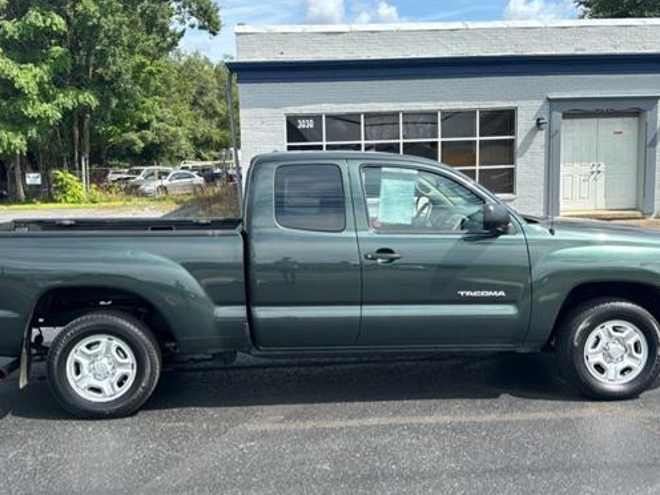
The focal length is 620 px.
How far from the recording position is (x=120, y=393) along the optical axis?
4298 mm

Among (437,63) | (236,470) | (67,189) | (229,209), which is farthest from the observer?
(67,189)

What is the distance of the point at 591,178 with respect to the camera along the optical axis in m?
16.6

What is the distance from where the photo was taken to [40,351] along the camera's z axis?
15.0 ft

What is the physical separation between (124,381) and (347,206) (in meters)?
1.98

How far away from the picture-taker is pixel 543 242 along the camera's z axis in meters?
4.39

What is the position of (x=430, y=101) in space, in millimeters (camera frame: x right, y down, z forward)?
(2557, -3714, 15801)

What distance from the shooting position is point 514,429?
411cm

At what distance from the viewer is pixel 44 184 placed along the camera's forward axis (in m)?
27.8

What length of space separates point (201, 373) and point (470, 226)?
259 cm

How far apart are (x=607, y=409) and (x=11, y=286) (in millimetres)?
4185

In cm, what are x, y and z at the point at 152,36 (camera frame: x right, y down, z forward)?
(-756, -897, 2605)

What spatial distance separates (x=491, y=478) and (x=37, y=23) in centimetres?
2305

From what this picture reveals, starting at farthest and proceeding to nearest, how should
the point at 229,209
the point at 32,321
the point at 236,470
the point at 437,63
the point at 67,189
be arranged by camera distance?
the point at 67,189 → the point at 229,209 → the point at 437,63 → the point at 32,321 → the point at 236,470

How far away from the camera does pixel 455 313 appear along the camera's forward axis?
4369 mm

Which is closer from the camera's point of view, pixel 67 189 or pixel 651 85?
pixel 651 85

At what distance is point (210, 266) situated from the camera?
4201mm

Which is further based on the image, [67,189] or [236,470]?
[67,189]

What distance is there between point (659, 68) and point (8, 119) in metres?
21.0

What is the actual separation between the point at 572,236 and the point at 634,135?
45.4 feet

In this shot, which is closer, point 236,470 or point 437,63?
point 236,470

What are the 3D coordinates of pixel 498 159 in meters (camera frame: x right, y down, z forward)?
(4.42, -2.33, 16.36)

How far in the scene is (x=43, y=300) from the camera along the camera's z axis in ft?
14.0
